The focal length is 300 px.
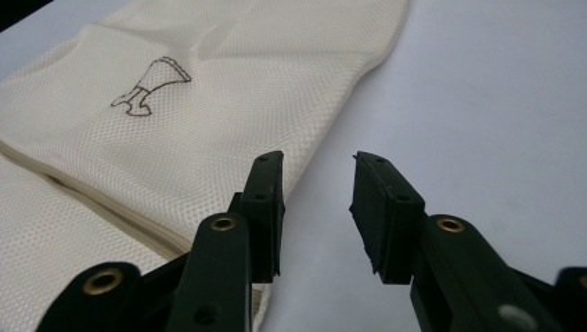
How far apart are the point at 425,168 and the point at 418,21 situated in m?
0.177

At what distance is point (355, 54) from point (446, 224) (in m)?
0.223

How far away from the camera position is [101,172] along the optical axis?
0.233 meters

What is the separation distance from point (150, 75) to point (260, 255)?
0.916 feet

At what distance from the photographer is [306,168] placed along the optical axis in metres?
0.221

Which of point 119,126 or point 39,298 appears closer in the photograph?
point 39,298

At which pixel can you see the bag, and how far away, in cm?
(209, 112), 26.8 cm

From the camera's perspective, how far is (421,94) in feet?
0.798

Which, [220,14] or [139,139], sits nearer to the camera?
[139,139]

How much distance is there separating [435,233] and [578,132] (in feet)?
0.694

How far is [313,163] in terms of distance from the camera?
22.2cm

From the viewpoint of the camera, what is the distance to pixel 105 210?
0.729 feet

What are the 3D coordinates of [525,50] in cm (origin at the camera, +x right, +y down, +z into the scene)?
(19.7, -9.8, 25.3)

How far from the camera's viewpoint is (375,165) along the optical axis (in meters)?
0.094

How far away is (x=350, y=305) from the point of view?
163mm

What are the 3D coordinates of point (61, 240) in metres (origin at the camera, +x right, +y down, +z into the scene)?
(-0.166, 0.053, 0.214)

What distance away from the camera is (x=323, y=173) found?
21.6cm

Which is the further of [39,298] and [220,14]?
[220,14]
